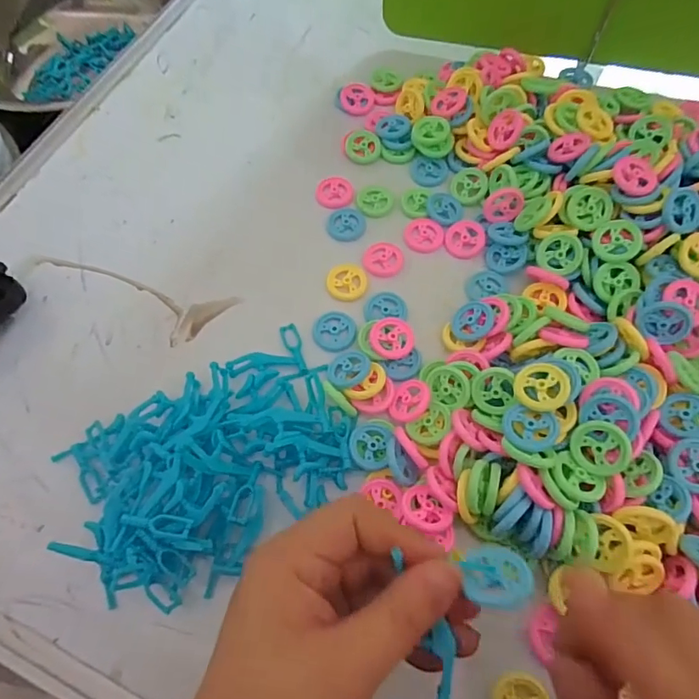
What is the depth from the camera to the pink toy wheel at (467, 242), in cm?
36.8
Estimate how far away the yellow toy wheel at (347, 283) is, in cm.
35.4
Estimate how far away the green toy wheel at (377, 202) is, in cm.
38.3
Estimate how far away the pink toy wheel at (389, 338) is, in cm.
32.8
